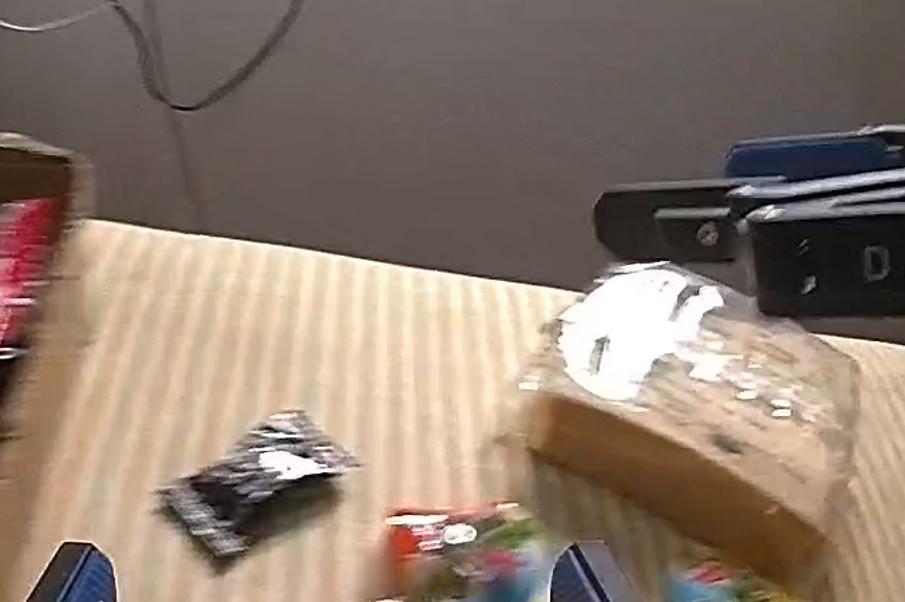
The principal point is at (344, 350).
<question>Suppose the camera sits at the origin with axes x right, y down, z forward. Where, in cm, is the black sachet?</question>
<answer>-2.0, 3.9, 22.3</answer>
